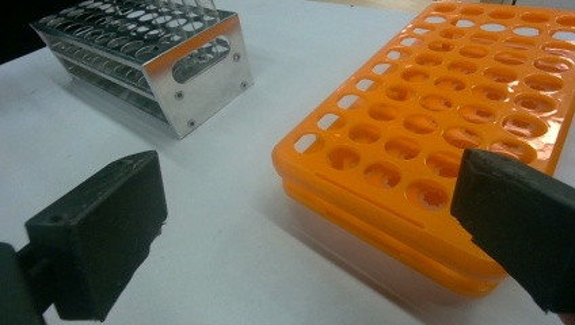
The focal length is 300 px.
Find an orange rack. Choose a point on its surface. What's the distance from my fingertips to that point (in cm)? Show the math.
Where the fingertips would meet: pixel (310, 179), depth ~ 11.2 cm
Orange rack: pixel (449, 122), depth ~ 16.2 cm
Forward = object depth - fingertip depth = 16.2 - 11.2 = 5.0 cm
Right of the fingertips ~ 8.1 cm
Down from the fingertips ~ -2.8 cm
Total distance = sqrt(forward**2 + right**2 + down**2) = sqrt(5.0**2 + 8.1**2 + (-2.8)**2) = 9.9 cm
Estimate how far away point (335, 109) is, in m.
0.19
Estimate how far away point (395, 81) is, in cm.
19.5
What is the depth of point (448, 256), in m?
0.12
